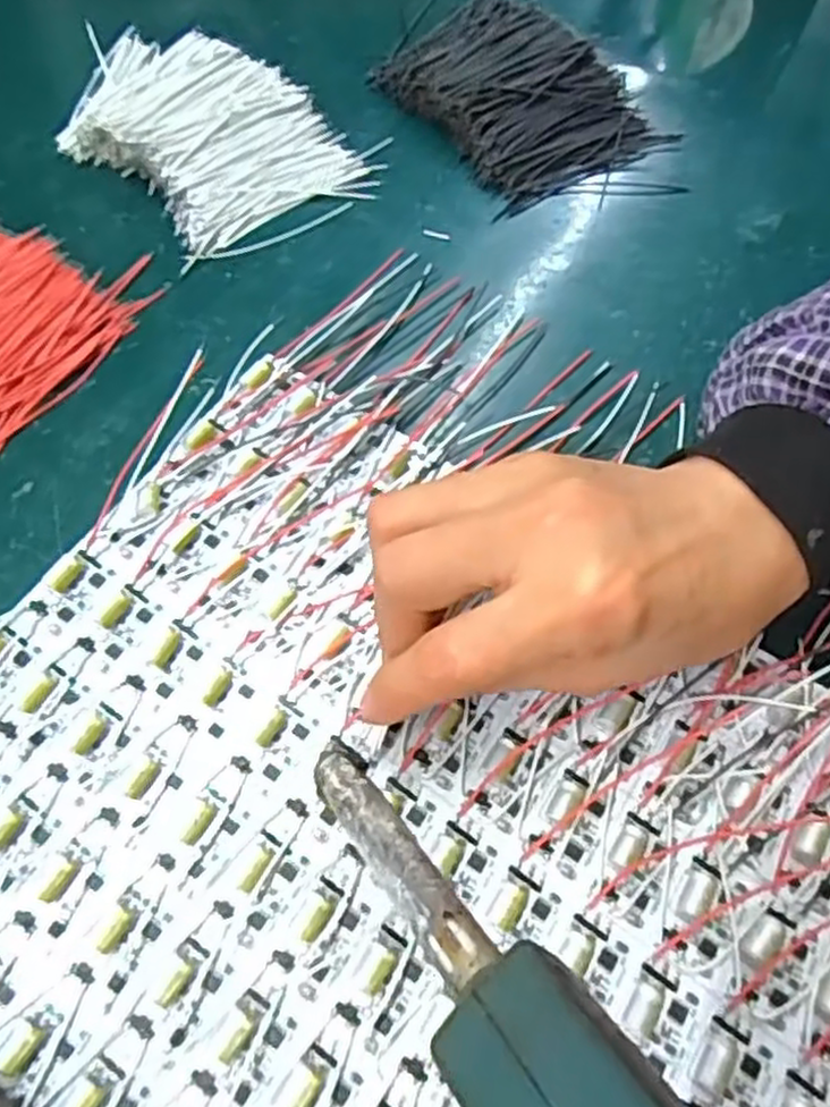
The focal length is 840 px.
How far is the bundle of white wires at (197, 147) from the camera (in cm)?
39.5
